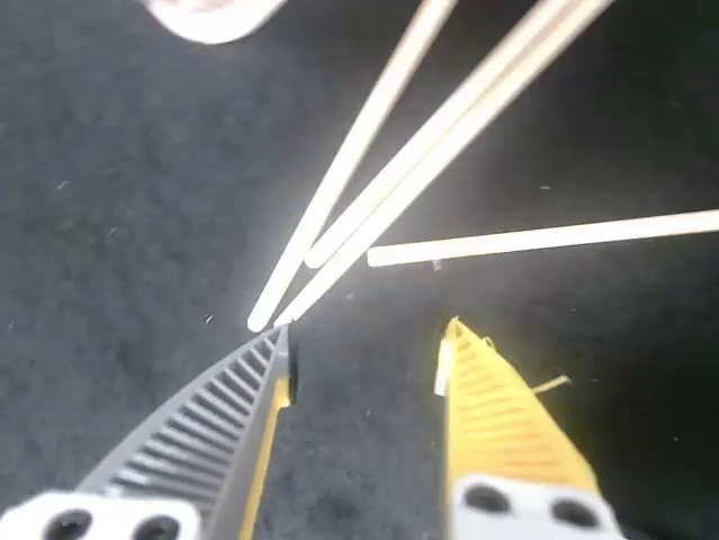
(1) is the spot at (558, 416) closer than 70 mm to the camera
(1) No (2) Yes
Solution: 1
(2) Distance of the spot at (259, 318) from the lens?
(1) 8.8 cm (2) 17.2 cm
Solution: 2
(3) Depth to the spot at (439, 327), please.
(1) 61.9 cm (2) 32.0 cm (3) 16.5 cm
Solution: 3
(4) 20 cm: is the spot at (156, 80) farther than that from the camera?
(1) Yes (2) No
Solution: 2
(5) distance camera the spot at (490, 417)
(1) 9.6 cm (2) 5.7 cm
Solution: 1
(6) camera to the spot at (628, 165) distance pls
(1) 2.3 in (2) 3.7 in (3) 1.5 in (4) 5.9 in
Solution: 4
